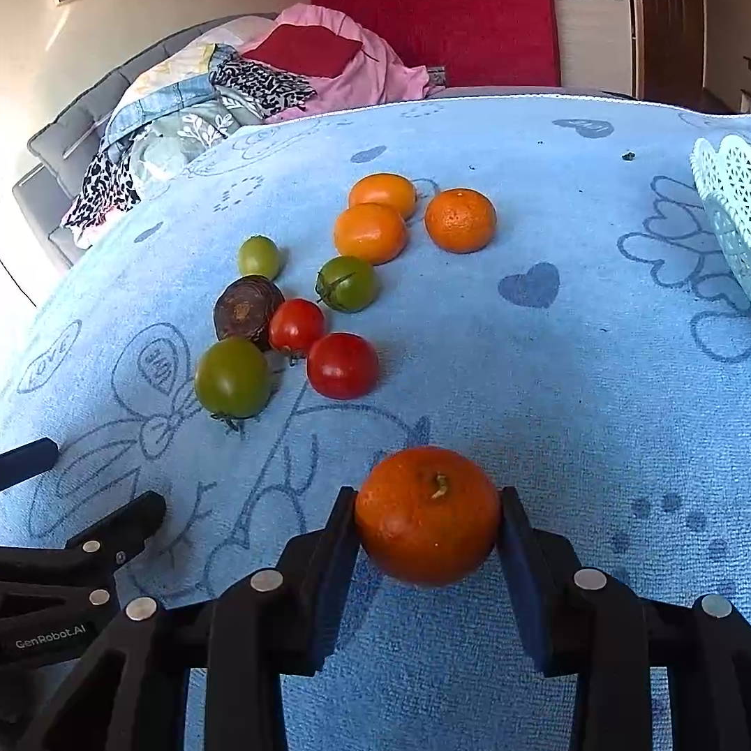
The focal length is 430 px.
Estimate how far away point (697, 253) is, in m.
0.201
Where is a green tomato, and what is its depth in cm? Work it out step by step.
Location: (345, 280)
Edge pixels: (327, 304), (368, 263)
Size in the image = sqrt((368 - 327)**2 + (304 - 263)**2) = 58 px
Physical size ~ 2.8 cm
Depth = focal length * physical size / size in the image = 430 * 2.8 / 58 = 20.8 cm
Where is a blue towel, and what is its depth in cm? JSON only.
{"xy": [594, 355], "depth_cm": 17.2}
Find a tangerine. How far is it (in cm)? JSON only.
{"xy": [427, 507], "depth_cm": 9.9}
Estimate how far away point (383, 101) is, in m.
1.468
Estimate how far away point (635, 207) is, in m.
0.238
